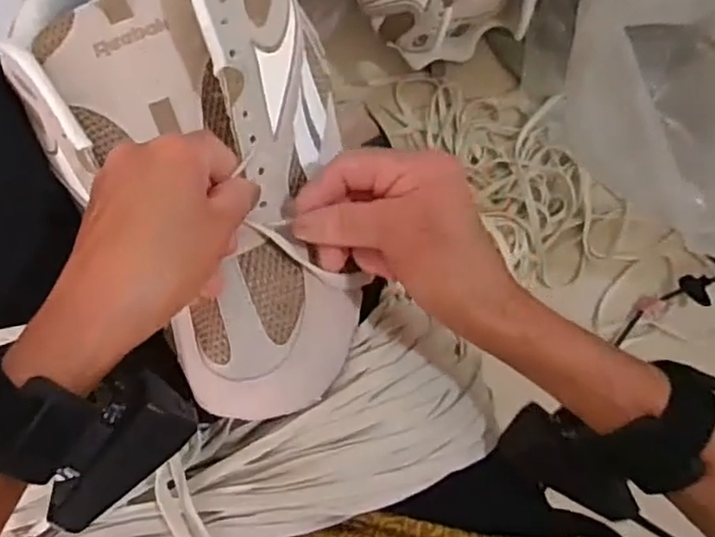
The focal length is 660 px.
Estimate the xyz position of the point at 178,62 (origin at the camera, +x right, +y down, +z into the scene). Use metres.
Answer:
(-0.088, -0.098, 0.312)

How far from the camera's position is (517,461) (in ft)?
1.23

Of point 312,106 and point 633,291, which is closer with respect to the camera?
point 312,106

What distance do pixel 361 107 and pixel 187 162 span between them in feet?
1.54

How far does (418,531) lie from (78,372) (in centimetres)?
21.0

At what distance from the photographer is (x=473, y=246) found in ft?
1.01

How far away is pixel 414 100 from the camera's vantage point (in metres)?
0.73

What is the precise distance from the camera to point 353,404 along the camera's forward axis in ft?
1.13

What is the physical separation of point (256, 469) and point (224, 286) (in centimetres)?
10.2

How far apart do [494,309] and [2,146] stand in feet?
0.82

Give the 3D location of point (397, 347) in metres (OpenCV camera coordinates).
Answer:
(0.018, 0.043, 0.355)

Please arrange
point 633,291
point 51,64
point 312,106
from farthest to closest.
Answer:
point 633,291
point 312,106
point 51,64

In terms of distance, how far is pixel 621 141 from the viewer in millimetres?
526

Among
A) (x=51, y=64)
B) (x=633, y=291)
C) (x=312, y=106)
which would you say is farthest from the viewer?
(x=633, y=291)

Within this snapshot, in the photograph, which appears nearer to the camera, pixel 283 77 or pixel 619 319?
pixel 283 77

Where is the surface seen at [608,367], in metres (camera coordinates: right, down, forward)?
(0.106, 0.045, 0.310)

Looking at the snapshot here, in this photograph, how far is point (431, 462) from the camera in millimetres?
358

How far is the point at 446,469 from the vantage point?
36.1 centimetres

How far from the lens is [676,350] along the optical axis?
74.6 centimetres

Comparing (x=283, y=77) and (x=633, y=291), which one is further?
(x=633, y=291)

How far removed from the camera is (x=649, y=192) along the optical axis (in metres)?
0.57

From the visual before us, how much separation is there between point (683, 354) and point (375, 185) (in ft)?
1.84

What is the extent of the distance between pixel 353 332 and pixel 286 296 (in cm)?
4.5
